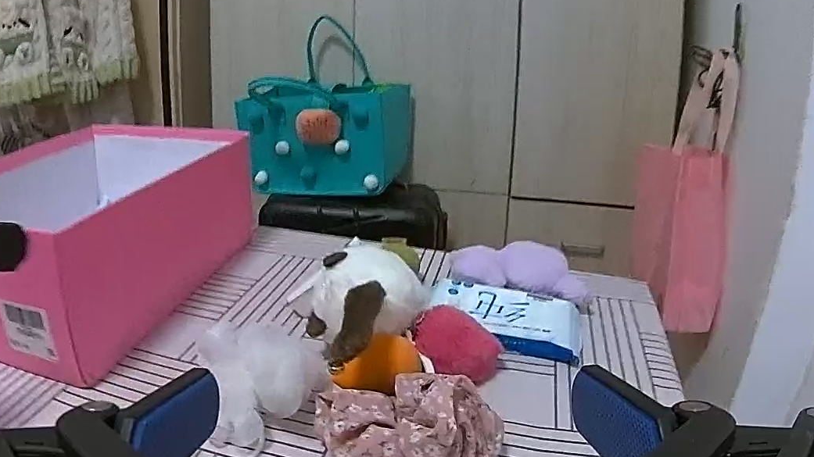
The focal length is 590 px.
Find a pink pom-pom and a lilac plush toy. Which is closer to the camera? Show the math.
Pink pom-pom: at (451, 337), depth ≈ 35.9 cm
Lilac plush toy: at (529, 267), depth ≈ 47.3 cm
Depths: 35.9 < 47.3
Closer: pink pom-pom
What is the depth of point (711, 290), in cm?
74.6
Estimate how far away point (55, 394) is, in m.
0.321
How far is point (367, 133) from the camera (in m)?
1.063
